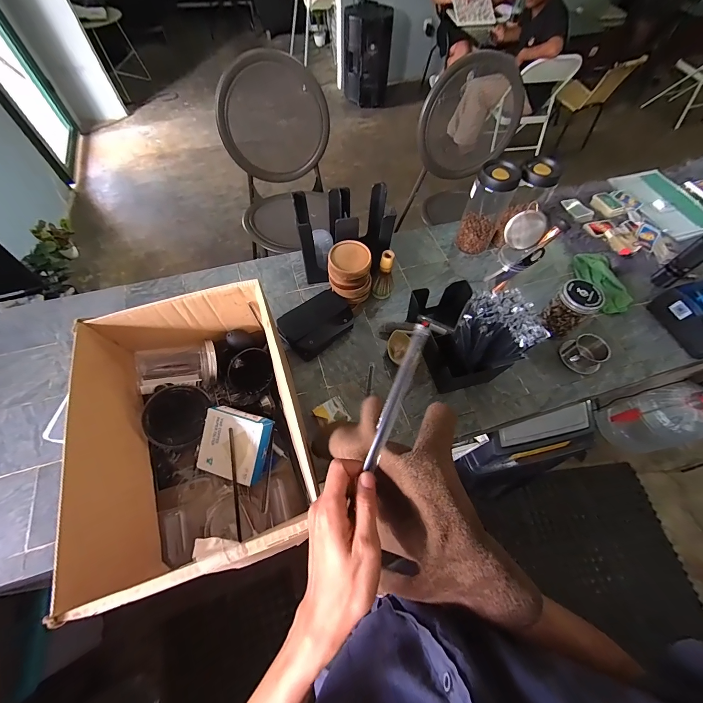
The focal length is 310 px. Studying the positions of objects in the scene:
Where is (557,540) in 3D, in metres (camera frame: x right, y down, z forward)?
(0.976, 0.896, 1.485)

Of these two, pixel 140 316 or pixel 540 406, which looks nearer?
pixel 140 316

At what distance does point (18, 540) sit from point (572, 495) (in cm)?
204.2

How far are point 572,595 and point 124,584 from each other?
5.791ft

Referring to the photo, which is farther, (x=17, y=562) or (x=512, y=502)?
(x=512, y=502)

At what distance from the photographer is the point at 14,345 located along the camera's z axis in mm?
784

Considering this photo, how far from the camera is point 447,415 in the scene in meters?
0.37

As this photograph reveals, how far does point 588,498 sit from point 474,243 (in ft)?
4.94

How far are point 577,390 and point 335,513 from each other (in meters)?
0.73

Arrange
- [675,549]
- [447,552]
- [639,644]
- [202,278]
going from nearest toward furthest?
[447,552] → [202,278] → [639,644] → [675,549]

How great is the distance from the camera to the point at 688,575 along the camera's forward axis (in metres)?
1.47

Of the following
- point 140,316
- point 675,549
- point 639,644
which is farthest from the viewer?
point 675,549

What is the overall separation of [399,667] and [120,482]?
431 mm

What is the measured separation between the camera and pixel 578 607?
1.36 metres

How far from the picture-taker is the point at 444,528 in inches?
11.54

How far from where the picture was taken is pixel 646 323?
878 mm

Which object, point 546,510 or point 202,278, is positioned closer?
point 202,278

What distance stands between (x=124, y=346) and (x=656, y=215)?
1.77 meters

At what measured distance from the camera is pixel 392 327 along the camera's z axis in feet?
2.58

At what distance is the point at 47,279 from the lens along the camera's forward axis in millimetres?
1953

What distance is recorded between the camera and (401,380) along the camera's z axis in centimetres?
32.5

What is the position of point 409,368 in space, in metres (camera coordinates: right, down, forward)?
(0.060, 0.017, 0.323)

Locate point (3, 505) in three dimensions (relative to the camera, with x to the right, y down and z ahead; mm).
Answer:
(-667, 295, 599)
